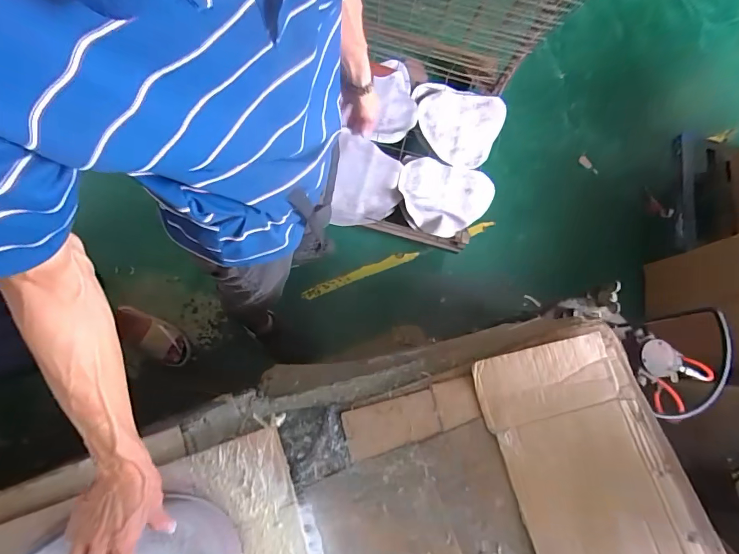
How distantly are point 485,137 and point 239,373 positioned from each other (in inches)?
49.44

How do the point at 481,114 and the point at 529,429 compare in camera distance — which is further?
the point at 481,114

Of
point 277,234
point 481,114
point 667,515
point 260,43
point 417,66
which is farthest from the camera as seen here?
point 417,66

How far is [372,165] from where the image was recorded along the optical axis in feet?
4.740

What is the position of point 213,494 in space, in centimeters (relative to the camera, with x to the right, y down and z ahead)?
(-24.6, 34.1, 60.1)

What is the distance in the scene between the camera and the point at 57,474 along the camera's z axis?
0.592m

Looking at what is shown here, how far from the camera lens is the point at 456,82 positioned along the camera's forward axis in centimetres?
162.9

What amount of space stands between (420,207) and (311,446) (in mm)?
992

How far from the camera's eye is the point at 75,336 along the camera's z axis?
1.252 ft

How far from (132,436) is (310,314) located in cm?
103.0

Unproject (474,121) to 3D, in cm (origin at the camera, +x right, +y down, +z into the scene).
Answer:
(40.4, -60.2, 155.0)

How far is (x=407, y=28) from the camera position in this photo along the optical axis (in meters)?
1.446

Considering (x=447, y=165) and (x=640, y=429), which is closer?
(x=640, y=429)

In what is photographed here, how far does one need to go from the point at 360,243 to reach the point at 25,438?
133.9cm

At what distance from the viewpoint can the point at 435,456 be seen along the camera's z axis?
65.2 centimetres

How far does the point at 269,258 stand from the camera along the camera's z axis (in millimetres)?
581

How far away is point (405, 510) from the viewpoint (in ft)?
2.060

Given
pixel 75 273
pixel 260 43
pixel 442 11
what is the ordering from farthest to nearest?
pixel 442 11 > pixel 75 273 > pixel 260 43

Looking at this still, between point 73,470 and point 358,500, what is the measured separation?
0.451 meters

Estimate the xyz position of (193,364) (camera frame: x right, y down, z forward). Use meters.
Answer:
(-0.612, 0.302, 1.332)

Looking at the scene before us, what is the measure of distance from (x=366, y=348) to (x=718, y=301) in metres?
1.176

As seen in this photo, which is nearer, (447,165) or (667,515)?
(667,515)

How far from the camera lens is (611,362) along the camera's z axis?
2.375 feet
